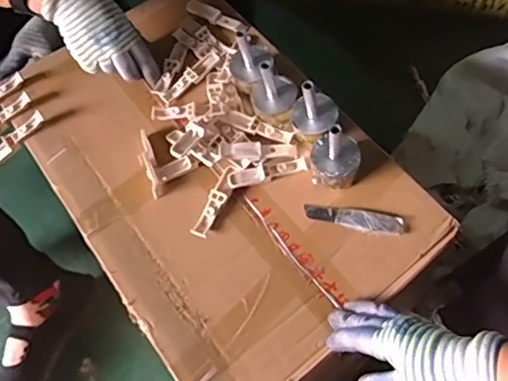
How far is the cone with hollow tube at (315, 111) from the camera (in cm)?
69.3
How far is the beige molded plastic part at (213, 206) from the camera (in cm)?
67.8
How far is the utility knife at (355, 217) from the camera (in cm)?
66.6
